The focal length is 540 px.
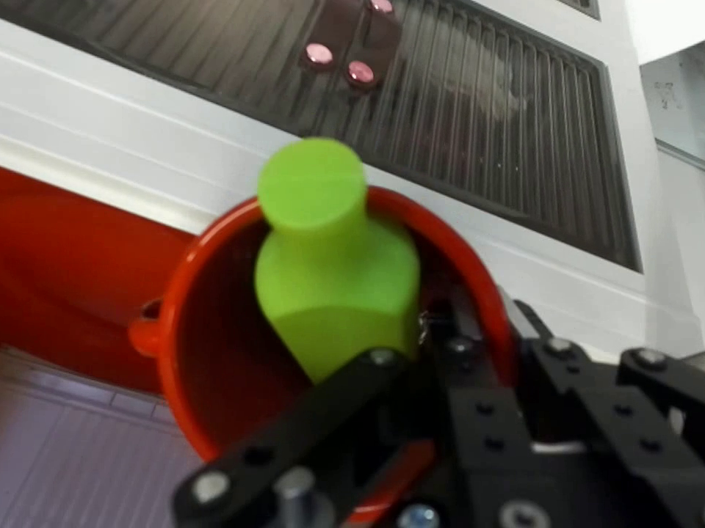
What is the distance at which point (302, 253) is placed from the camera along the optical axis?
11.9 cm

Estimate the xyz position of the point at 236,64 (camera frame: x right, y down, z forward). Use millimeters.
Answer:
(-62, -108, 293)

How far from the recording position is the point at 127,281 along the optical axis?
35.5cm

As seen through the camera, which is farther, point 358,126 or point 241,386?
point 358,126

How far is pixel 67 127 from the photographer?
236 millimetres

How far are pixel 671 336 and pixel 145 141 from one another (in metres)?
0.283

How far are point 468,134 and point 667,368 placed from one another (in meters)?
0.239

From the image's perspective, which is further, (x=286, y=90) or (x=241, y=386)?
(x=286, y=90)

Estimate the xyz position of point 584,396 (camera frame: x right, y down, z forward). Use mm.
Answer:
(44, 25, 100)

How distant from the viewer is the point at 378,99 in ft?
1.057

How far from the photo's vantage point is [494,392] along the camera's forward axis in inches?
4.02

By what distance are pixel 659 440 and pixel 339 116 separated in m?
0.249

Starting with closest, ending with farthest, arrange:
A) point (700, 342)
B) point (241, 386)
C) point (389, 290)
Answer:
1. point (389, 290)
2. point (241, 386)
3. point (700, 342)

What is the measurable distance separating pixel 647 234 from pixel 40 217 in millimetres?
359

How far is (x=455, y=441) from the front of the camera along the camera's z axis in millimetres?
90

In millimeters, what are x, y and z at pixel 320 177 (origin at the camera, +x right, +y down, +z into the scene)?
(-6, -17, 109)

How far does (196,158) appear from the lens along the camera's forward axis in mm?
253

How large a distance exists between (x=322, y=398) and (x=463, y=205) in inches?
8.08

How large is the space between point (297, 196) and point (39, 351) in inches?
16.01

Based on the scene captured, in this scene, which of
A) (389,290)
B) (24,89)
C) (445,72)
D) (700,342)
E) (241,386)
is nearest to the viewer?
(389,290)

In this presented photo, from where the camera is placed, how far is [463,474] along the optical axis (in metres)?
0.083

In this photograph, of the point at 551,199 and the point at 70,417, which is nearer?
the point at 551,199

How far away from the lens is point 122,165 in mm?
238
